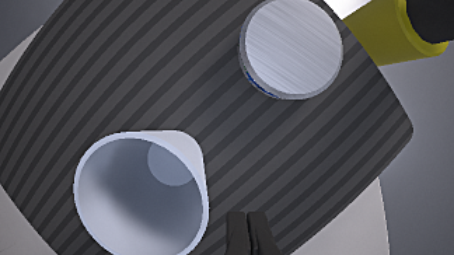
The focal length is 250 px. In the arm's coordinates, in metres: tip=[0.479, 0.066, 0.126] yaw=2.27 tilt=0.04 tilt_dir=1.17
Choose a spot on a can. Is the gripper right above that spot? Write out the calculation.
Can: at (289, 48)
Spot straight below the gripper: (236, 169)
Error right in the image ≈ 0.037 m
Error up in the image ≈ 0.103 m
Image right, in the arm's axes = (cos(yaw), sin(yaw)) = (cos(2.27), sin(2.27)) = (-0.644, 0.765)
Image up, in the arm's axes = (-sin(yaw), cos(yaw)) = (-0.765, -0.644)
Move = error right × image right + error up × image up = 0.037 × (-0.644, 0.765) + 0.103 × (-0.765, -0.644) = (-0.103, -0.038) m
Target = tip + move = (0.479, 0.066) + (-0.103, -0.038) = (0.376, 0.028) m
Distance to move = √((-0.103)² + (-0.038)²) = 0.110 m
Lined up (within 0.02 m)? 0.110 ≥ 0.02, so no
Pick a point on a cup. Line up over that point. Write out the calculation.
Cup: at (143, 195)
Spot straight below the gripper: (236, 169)
Error right in the image ≈ -0.076 m
Error up in the image ≈ -0.012 m
Image right, in the arm's axes = (cos(yaw), sin(yaw)) = (cos(2.27), sin(2.27)) = (-0.644, 0.765)
Image up, in the arm's axes = (-sin(yaw), cos(yaw)) = (-0.765, -0.644)
Move = error right × image right + error up × image up = -0.076 × (-0.644, 0.765) + (-0.012) × (-0.765, -0.644) = (0.058, -0.050) m
Target = tip + move = (0.479, 0.066) + (0.058, -0.050) = (0.537, 0.016) m
Distance to move = √(0.058² + (-0.050)²) = 0.077 m
Lined up before moving (within 0.02 m)? 0.077 ≥ 0.02, so no
